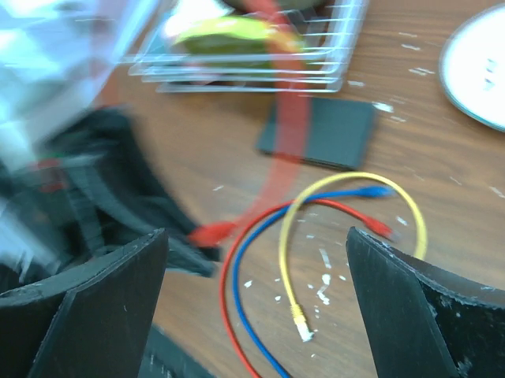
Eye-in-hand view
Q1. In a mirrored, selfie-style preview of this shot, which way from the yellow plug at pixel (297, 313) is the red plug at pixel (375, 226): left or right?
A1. left

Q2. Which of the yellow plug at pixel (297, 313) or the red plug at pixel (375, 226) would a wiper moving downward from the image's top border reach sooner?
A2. the red plug

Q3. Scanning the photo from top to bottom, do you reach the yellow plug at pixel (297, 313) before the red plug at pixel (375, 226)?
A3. no

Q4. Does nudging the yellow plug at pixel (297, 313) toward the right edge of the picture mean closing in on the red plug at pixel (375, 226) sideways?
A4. yes

